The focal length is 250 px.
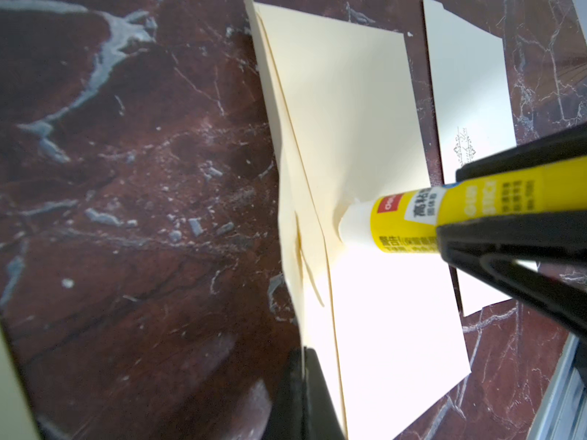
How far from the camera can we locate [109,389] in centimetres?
8.8

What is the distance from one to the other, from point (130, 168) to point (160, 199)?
0.049ft

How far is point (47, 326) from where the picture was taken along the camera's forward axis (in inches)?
3.27

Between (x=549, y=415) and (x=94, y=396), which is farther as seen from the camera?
(x=549, y=415)

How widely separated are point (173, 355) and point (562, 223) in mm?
126

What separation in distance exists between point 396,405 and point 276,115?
0.161m

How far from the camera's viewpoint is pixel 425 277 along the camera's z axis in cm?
15.6

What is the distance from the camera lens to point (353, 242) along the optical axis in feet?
0.406

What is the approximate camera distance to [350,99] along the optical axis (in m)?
0.144

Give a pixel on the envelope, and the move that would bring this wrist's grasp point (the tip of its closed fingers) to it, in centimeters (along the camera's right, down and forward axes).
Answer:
(338, 95), offset (2.3, -11.7, 4.6)

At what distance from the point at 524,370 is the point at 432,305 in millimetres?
124

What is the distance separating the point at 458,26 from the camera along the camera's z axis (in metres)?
0.202

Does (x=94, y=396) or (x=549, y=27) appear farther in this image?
(x=549, y=27)

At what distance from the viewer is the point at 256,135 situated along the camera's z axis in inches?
4.70

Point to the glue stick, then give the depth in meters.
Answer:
[426,217], 0.089 meters

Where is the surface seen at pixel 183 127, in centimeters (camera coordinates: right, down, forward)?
(-4.7, -3.7, 10.6)

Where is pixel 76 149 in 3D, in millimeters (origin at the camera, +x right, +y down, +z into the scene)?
(-78, -24, 91)

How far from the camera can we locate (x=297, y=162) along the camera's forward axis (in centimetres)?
12.5

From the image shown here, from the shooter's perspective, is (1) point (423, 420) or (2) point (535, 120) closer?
(1) point (423, 420)
